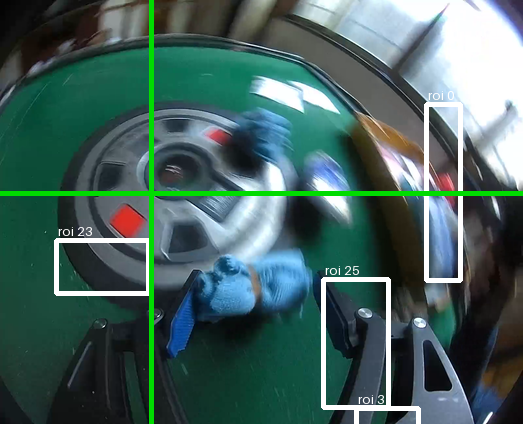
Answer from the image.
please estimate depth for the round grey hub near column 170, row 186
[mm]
about 145 millimetres
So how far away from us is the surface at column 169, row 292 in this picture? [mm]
about 113 millimetres
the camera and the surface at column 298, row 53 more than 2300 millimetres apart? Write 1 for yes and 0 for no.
0
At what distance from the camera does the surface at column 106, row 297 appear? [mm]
about 94 millimetres
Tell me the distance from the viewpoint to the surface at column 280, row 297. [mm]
about 103 millimetres
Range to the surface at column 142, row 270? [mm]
about 112 millimetres
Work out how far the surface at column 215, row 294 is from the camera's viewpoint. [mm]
about 96 millimetres
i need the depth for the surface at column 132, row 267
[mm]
about 110 millimetres
